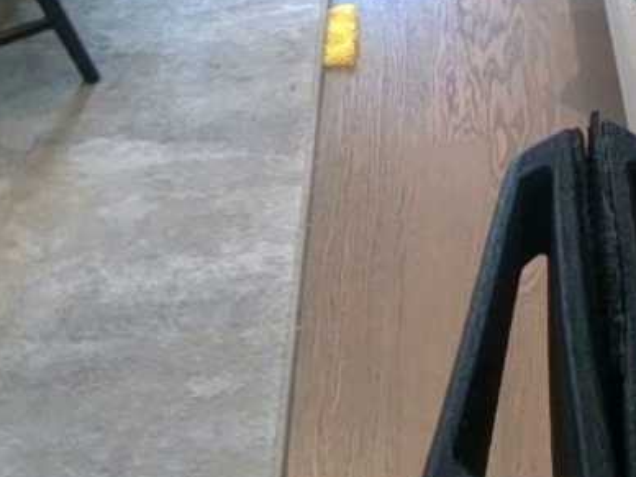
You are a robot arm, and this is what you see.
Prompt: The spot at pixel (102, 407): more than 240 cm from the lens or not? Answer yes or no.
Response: no

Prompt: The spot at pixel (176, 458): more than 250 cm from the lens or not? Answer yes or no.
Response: no

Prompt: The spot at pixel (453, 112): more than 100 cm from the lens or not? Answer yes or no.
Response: yes

